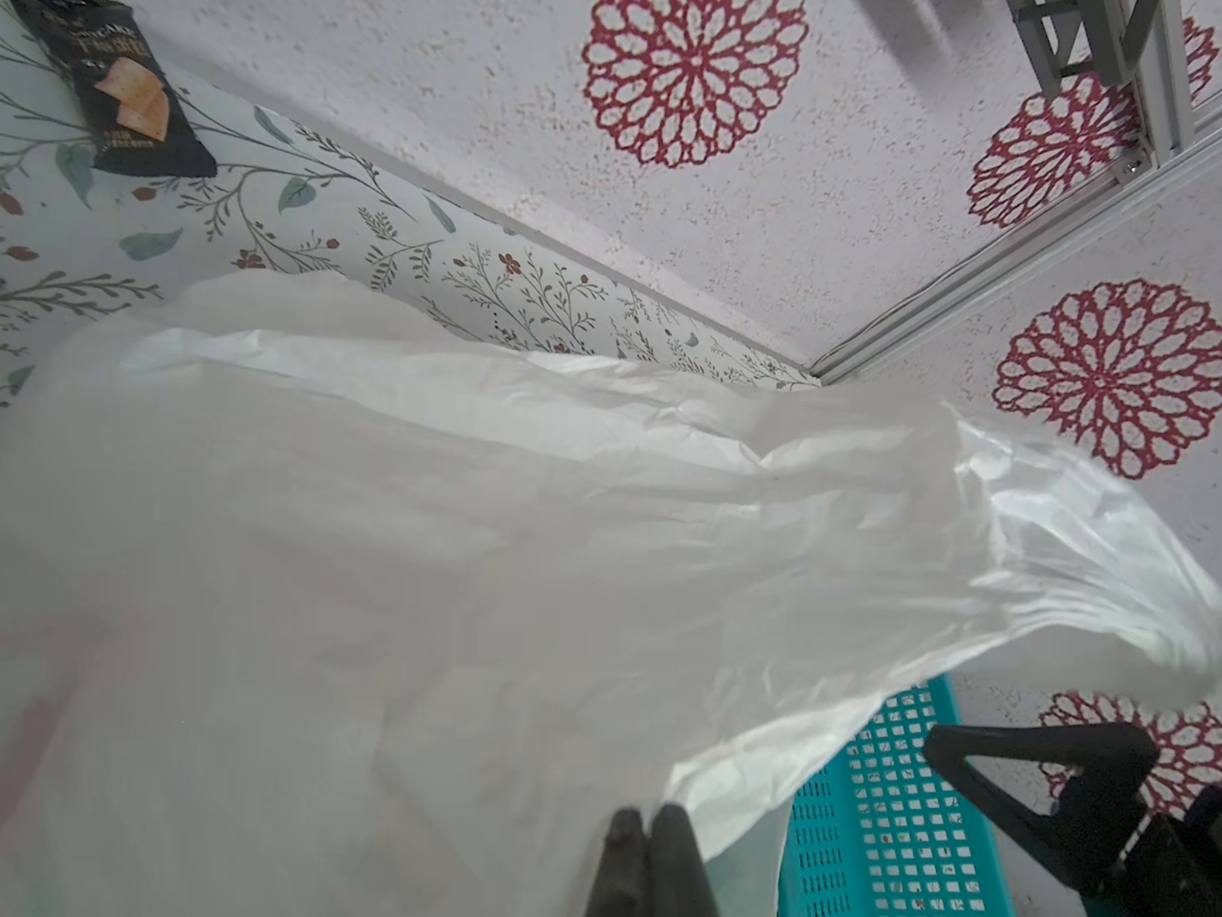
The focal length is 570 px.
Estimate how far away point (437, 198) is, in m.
0.41
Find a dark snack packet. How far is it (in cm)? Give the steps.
Pixel: (129, 94)
Endpoints: (80, 105), (157, 63)
Size in the image = √((157 - 80)² + (105 - 63)²) = 88 px
True size ≈ 4.0 cm
Depth = focal length × true size / size in the image = 570 × 4.0 / 88 = 25.9 cm
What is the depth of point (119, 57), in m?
0.27
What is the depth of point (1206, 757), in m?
0.56
